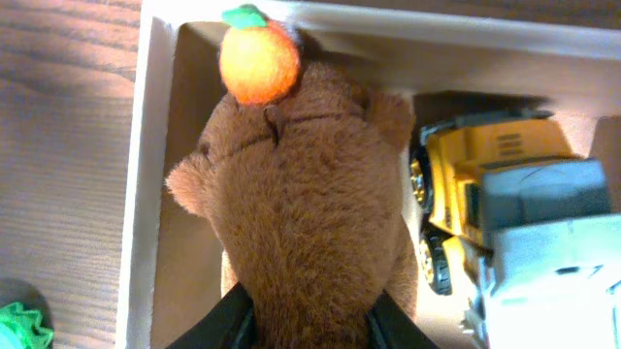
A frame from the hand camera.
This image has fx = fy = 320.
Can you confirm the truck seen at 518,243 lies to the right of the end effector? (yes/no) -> yes
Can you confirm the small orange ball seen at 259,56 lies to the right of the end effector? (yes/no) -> no
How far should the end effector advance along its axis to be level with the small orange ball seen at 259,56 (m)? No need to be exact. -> 0.02 m
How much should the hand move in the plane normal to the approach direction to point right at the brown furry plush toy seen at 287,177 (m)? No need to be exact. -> left: 0.00 m and up: 0.04 m
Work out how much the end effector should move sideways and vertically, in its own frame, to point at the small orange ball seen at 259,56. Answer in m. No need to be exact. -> left: 0.01 m and up: 0.06 m
